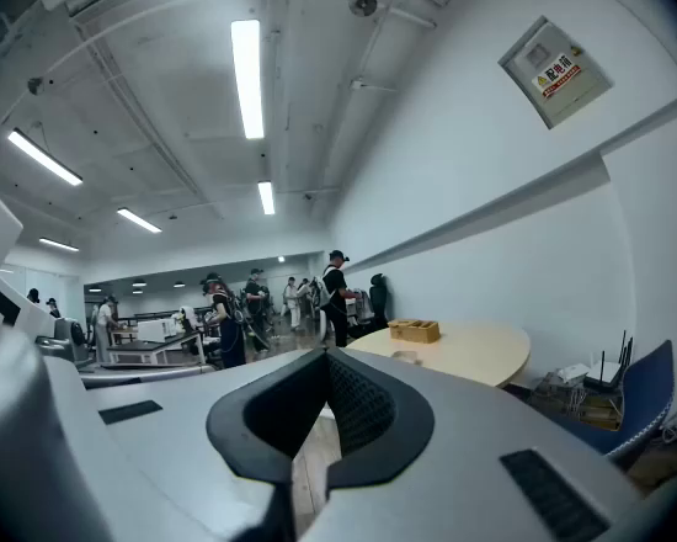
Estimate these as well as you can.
What distance separates the spot at 312,261 from the camera? (in m) ~5.42 m
depth from camera for the spot at 438,329
(in m) ~0.99 m
whats closer to the camera the spot at 244,141 or the spot at 348,269 The spot at 244,141
